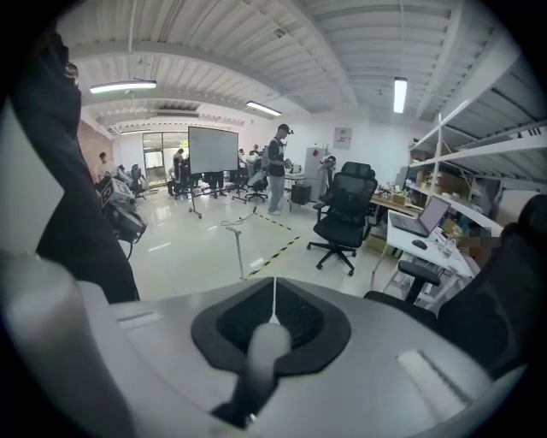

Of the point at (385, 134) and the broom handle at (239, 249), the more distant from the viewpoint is the point at (385, 134).
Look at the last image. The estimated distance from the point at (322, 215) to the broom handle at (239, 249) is 2.45 metres.
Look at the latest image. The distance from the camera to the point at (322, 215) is 2.86 metres.
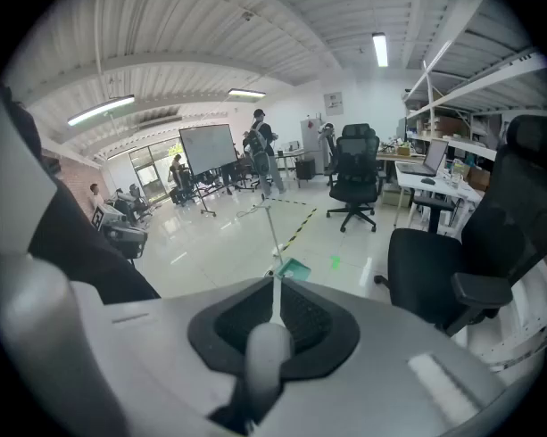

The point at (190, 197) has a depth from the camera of 3.87 metres.
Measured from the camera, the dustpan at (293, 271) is 1.18 metres away.
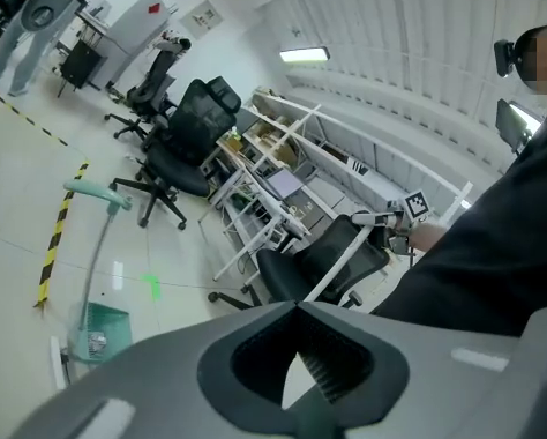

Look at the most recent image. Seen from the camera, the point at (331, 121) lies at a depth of 2.04 metres.
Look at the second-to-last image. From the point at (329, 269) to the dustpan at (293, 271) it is 0.32 metres.
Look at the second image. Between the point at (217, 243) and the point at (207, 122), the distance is 5.77 metres.
